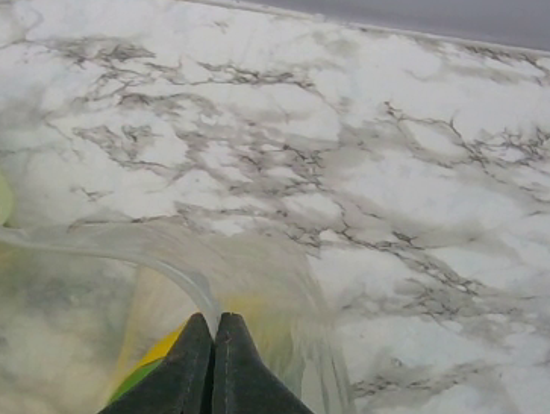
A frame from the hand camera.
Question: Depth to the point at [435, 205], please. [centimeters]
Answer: 44.6 cm

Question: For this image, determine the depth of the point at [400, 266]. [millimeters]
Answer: 421 mm

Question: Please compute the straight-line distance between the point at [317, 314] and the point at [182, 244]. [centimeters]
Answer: 11.0 cm

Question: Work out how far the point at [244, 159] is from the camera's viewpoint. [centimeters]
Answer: 47.1 cm

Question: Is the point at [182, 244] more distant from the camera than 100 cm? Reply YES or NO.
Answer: NO

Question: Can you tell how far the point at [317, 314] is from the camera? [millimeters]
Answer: 399 mm

